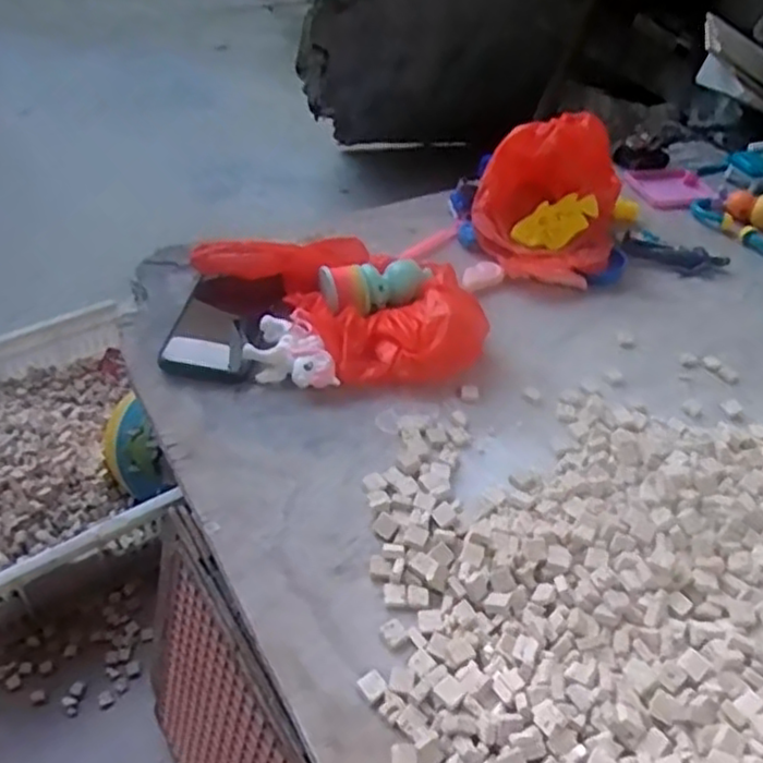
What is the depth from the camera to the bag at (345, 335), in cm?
72.5
